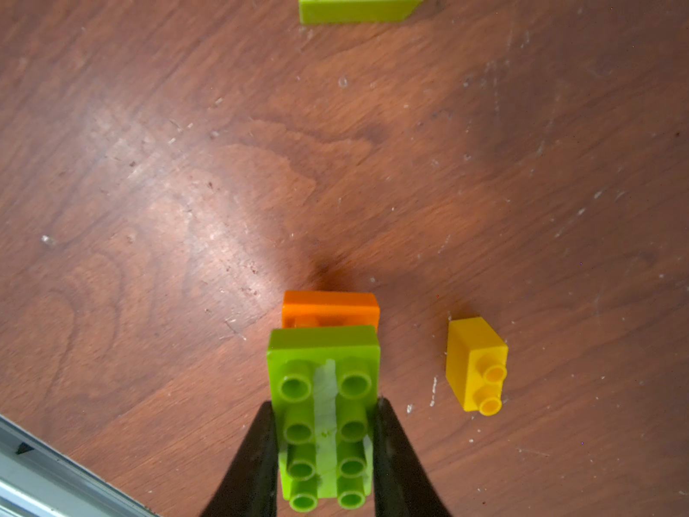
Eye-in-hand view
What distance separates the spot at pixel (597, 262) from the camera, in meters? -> around 0.13 m
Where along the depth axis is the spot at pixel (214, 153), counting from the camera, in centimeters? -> around 10 cm
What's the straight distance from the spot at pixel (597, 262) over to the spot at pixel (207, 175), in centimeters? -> around 17 cm
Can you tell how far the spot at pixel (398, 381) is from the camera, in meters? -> around 0.15 m
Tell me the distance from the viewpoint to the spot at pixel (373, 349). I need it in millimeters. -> around 82 mm
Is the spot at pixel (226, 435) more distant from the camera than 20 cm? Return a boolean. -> false
